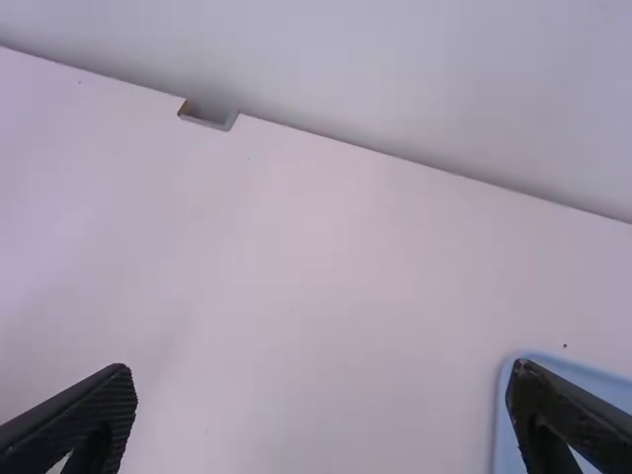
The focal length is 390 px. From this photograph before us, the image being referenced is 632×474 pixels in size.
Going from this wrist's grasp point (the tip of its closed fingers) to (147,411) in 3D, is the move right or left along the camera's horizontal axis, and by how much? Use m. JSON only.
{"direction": "left", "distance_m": 0.132}

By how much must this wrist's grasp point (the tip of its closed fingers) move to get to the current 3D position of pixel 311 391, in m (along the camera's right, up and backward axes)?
(-0.005, -0.087, -0.219)

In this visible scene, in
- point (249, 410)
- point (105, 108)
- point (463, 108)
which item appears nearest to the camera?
point (249, 410)

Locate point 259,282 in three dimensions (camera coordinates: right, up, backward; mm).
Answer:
(-53, -38, -353)

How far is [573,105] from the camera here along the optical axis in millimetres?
350

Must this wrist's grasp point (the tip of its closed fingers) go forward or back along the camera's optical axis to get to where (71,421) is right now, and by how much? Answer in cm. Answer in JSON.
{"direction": "back", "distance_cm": 2.3}

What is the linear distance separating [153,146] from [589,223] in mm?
481

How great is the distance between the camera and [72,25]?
17.27 inches

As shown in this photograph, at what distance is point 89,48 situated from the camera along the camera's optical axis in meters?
0.462

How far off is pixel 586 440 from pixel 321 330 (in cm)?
27.8

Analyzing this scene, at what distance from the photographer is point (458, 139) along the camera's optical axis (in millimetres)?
421

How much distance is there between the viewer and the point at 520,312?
363 millimetres

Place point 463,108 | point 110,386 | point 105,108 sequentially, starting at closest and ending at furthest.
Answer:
point 110,386, point 463,108, point 105,108

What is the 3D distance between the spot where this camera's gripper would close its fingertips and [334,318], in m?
0.252

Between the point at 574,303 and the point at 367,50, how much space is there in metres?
0.314

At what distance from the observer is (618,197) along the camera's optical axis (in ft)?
1.386

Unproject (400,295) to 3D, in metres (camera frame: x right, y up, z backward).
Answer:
(0.077, -0.050, -0.360)

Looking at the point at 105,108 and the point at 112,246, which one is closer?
the point at 112,246

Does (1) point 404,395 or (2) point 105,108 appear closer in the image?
(1) point 404,395

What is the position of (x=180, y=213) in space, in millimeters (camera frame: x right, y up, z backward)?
(-134, 27, -380)

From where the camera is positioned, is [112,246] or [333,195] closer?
[112,246]

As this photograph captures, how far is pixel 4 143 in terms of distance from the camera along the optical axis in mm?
400

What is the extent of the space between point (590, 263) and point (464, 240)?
133 mm

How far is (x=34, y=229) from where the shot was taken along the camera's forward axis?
0.358 m

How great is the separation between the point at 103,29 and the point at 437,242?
43.7 centimetres

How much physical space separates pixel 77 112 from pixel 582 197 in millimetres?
578

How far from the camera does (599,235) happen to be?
0.414 m
